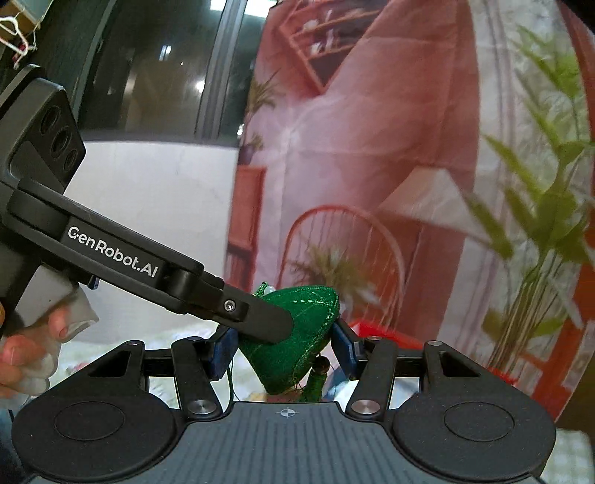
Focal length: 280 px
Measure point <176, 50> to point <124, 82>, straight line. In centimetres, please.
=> Looks like 33.2 centimetres.
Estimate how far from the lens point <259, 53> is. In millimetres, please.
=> About 962 millimetres from the camera.
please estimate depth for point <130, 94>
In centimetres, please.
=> 106.7 centimetres from the camera.
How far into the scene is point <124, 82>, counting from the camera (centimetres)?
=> 103.6 centimetres or so.
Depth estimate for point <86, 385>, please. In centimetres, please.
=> 5.4 centimetres from the camera.
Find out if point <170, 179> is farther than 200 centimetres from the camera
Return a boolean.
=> False
